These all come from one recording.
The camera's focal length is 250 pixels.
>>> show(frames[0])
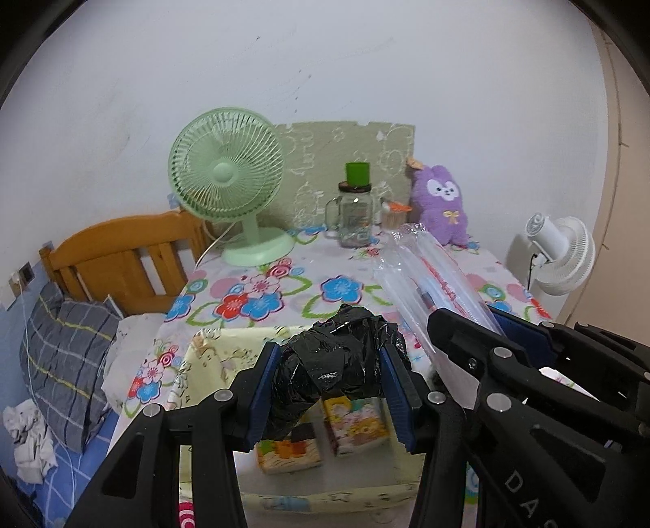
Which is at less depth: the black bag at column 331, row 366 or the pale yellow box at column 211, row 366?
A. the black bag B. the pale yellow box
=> A
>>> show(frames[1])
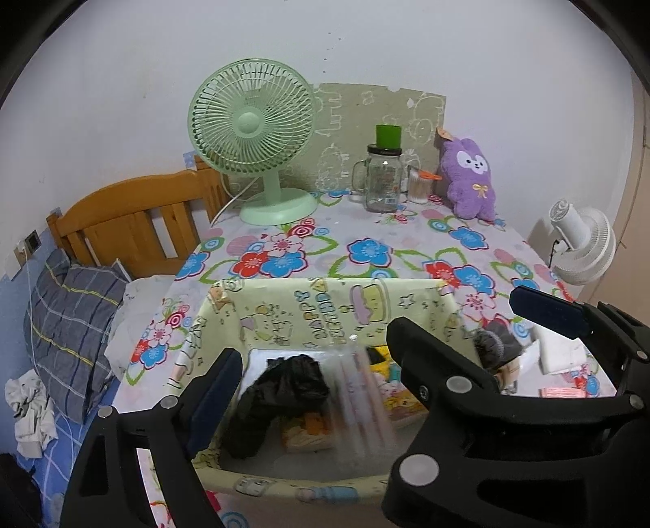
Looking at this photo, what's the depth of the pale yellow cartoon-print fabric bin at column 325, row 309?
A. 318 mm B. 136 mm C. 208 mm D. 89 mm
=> C
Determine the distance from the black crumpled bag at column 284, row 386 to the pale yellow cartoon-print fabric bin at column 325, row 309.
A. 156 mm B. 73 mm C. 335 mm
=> B
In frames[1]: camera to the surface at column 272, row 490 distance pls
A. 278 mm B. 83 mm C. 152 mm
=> B
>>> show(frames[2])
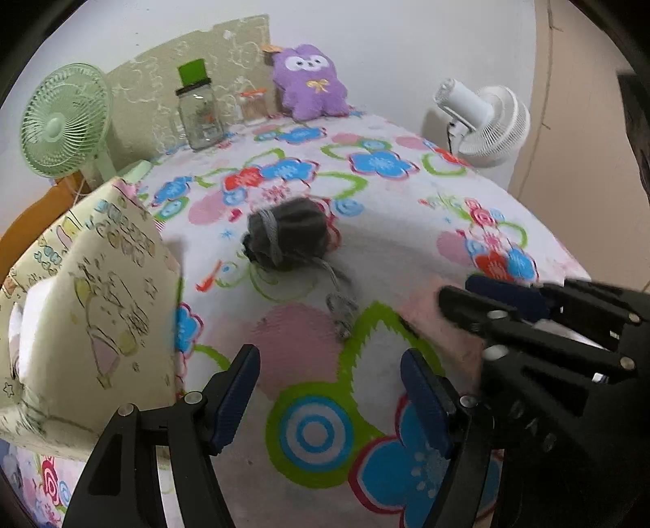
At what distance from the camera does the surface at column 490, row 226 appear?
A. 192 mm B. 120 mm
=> A
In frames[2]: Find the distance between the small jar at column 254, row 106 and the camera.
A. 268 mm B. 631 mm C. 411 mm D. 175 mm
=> C
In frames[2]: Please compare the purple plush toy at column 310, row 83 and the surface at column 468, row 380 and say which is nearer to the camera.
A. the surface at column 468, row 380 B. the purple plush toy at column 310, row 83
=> A
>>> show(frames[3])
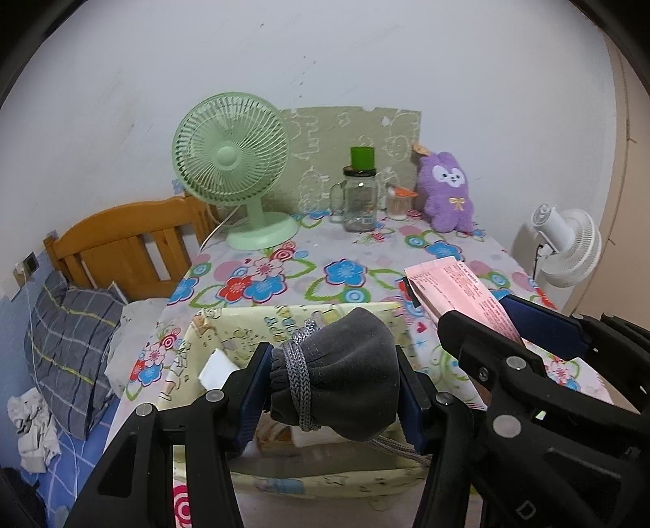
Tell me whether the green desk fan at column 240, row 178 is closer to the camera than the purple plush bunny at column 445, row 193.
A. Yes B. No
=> A
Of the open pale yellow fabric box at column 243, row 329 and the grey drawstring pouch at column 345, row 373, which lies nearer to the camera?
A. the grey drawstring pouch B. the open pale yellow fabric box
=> A
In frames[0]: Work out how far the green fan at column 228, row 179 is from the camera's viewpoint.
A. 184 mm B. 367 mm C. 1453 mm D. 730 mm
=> B
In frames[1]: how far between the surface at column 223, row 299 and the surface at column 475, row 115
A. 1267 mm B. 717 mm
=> B
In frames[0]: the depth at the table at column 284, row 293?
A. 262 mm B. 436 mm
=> B
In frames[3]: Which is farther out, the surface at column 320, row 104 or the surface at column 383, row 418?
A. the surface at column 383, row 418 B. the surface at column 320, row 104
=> B
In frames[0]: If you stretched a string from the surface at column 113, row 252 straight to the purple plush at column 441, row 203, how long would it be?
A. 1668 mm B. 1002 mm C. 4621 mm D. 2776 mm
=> B
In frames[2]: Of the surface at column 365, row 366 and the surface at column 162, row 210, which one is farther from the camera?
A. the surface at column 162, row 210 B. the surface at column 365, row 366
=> A
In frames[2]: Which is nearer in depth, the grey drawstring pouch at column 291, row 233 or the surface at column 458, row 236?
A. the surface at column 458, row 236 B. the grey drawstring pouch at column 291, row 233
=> B
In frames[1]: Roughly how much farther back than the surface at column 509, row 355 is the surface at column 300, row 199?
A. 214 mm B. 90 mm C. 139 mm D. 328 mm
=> D
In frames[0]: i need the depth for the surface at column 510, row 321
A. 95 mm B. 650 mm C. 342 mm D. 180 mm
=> A
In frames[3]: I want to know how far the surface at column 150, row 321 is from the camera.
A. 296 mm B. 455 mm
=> B
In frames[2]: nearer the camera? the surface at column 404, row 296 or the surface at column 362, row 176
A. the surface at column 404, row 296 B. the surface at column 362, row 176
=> A
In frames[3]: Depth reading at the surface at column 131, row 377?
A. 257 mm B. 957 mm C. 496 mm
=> A
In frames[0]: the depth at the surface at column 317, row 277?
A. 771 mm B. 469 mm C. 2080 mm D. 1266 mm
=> B
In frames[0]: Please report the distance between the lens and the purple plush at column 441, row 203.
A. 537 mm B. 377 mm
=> A
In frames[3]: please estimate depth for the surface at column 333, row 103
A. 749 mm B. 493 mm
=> B
